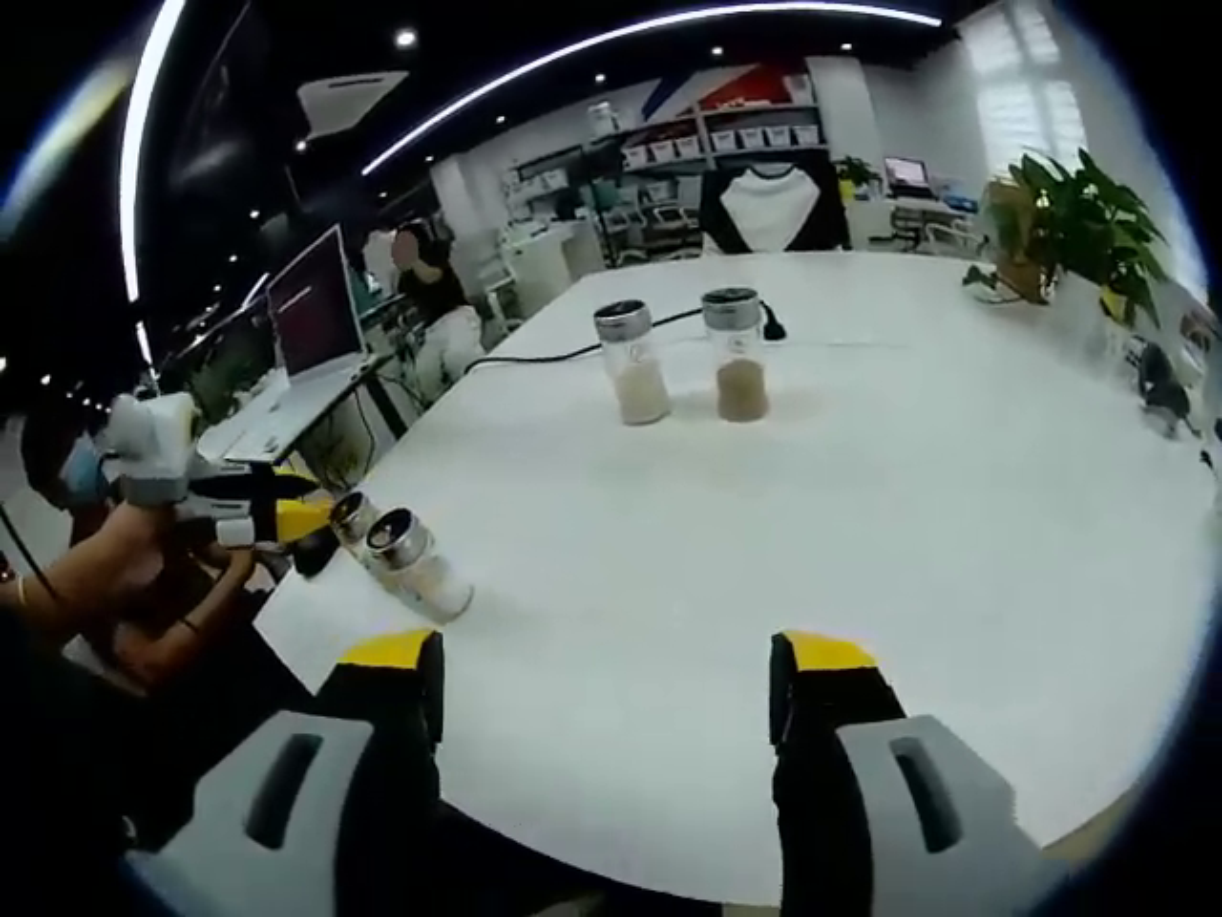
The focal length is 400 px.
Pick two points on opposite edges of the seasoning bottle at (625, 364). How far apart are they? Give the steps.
Physical size ≈ 4.9 cm
Opposite edges: (608, 369), (656, 357)
Size in pixels = √((656 - 608)² + (369 - 357)²) = 49 px
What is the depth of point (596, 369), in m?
0.564
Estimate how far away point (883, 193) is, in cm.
186.8
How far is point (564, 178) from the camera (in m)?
4.366
